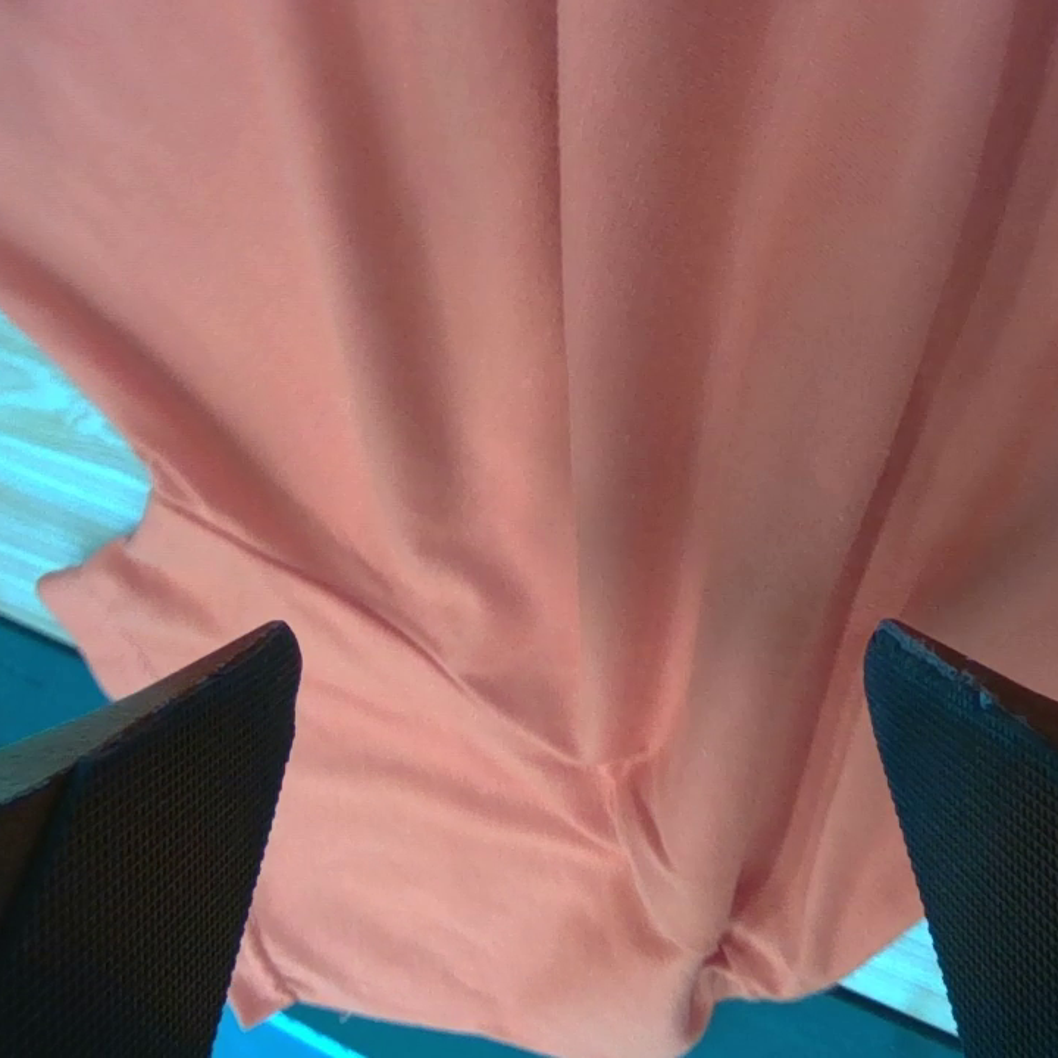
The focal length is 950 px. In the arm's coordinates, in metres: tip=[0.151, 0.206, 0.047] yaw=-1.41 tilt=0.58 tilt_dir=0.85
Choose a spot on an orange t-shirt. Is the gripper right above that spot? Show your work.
Orange t-shirt: pixel (645, 335)
Going straight down, the gripper lands at: (666, 535)
Gap right in the image ≈ -0.004 m
Gap up in the image ≈ 0.039 m
Image right, in the arm's axes = (cos(yaw), sin(yaw)) = (cos(-1.41), sin(-1.41)) = (0.160, -0.987)
Image up, in the arm's axes = (-sin(yaw), cos(yaw)) = (0.987, 0.160)
Move = gap right × image right + gap up × image up = -0.004 × (0.160, -0.987) + 0.039 × (0.987, 0.160) = (0.038, 0.010) m
New position = tip + move = (0.151, 0.206) + (0.038, 0.010) = (0.189, 0.216) m
Length of the move = √(0.038² + 0.010²) = 0.039 m
Lined up (within 0.02 m)? 0.039 ≥ 0.02, so no
